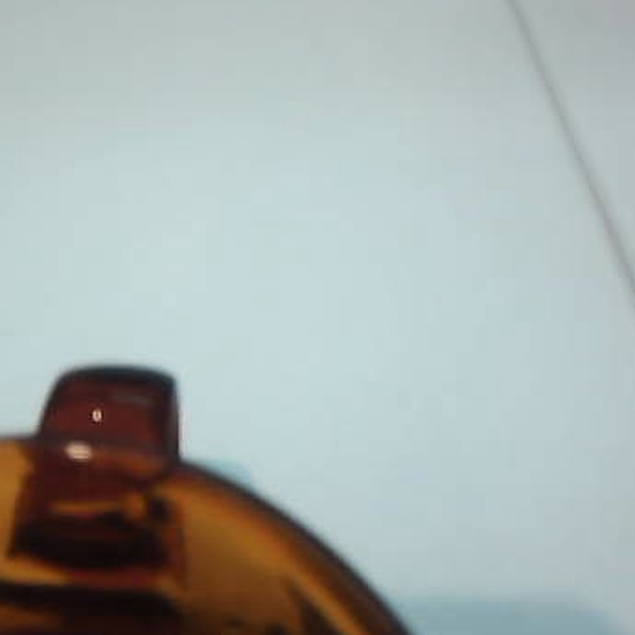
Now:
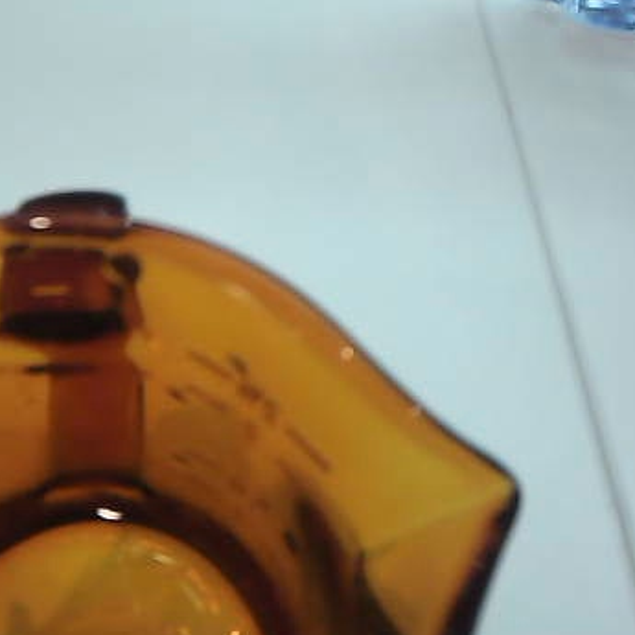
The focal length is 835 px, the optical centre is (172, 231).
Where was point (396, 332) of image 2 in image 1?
[397, 264]
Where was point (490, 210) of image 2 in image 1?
[497, 106]
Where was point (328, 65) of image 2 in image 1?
out of view
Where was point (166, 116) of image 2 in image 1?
[103, 43]
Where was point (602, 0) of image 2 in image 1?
out of view
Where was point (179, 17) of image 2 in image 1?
out of view
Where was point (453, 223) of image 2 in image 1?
[454, 127]
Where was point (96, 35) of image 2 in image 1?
out of view
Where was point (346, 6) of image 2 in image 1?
out of view
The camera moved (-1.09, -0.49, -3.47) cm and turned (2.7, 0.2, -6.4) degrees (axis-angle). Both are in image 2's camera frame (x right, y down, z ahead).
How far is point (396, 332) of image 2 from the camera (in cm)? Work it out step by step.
Match in image 1: (397, 264)
Lens distortion: small
Corrected for the turn = (397, 264) rotated by (-2.7, -0.2, 6.4) degrees = (387, 328)
Disparity in x = 387 - 396 = -9 px, too small to triangulate
Depth ≈ 18.5 cm
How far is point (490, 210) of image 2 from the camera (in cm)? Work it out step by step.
Match in image 1: (497, 106)
Lens distortion: small
Corrected for the turn = (497, 106) rotated by (-2.7, -0.2, 6.4) degrees = (502, 183)
Disparity in y = 183 - 210 = -27 px
Pixels from centre = 183 - 231 = -48 px
Depth = (focal length · move down - pixels from centre · move ahead) / disparity = (835 · (-0.49) - (-48) · (-3.47)) / (-27) = (-409.15 - 166.56) / (-27) = -575.71 / (-27) = 21.3 cm
